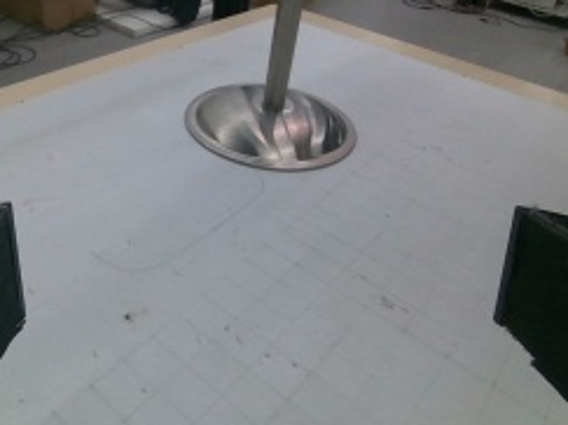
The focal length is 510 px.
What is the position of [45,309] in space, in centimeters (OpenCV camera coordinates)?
(-12.5, 5.1, 25.1)

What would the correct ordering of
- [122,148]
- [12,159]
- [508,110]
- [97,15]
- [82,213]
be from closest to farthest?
1. [82,213]
2. [12,159]
3. [122,148]
4. [508,110]
5. [97,15]

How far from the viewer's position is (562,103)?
61.0 centimetres

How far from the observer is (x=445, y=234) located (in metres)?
0.367

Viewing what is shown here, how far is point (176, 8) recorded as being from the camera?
2.231m

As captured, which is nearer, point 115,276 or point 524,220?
point 524,220

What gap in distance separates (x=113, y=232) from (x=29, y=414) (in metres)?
0.126

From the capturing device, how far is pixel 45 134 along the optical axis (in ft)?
1.245

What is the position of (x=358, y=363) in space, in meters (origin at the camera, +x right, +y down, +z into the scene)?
(0.036, 0.076, 0.267)

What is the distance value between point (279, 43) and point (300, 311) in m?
0.217

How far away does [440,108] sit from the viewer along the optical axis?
1.734 feet

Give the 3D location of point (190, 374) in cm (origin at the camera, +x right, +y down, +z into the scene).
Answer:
(-4.5, 7.8, 24.0)

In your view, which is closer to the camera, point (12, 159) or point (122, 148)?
point (12, 159)

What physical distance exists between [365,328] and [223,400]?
9.3 cm

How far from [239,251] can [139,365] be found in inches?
4.01

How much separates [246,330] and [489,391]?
4.84 inches

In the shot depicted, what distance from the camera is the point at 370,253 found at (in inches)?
13.33

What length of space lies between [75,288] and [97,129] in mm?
174

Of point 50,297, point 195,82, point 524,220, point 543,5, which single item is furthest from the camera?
point 543,5

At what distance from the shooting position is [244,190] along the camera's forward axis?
366 mm

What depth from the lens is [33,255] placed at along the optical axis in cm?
28.0

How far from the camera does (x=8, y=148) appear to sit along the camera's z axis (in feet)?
1.171

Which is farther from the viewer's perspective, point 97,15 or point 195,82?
point 97,15
